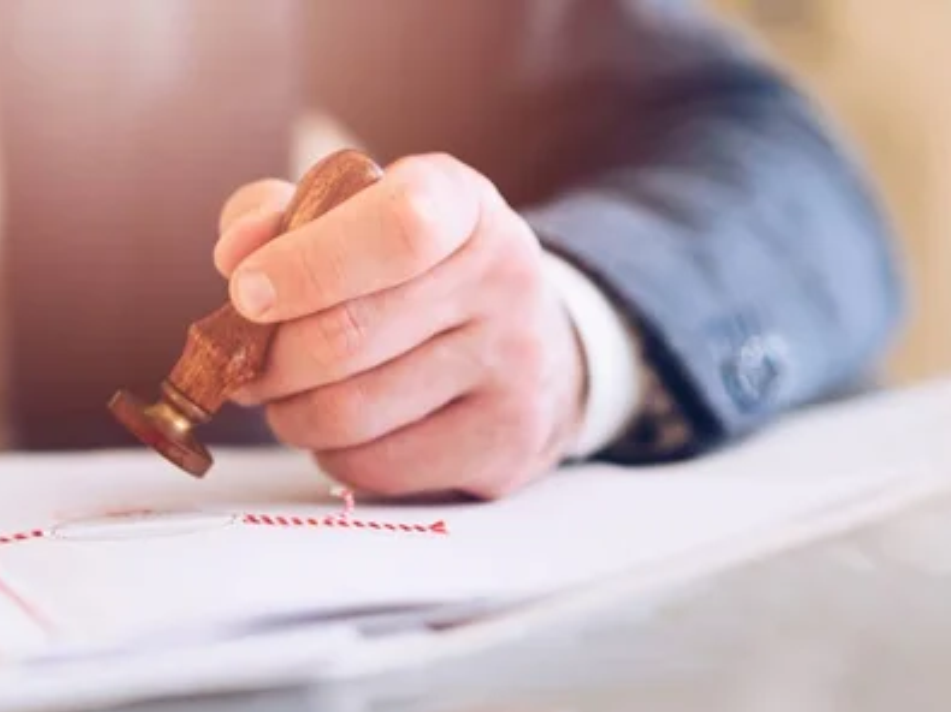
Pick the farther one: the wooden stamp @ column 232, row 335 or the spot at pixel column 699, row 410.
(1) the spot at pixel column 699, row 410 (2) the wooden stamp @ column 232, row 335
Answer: (1) the spot at pixel column 699, row 410
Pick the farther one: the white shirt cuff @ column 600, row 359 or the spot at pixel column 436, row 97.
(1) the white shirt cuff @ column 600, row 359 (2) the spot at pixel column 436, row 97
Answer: (2) the spot at pixel column 436, row 97
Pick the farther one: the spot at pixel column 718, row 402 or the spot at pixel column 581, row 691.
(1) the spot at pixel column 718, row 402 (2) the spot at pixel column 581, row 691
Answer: (1) the spot at pixel column 718, row 402
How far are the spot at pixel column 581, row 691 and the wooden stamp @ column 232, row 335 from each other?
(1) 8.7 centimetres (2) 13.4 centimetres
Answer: (2) 13.4 centimetres
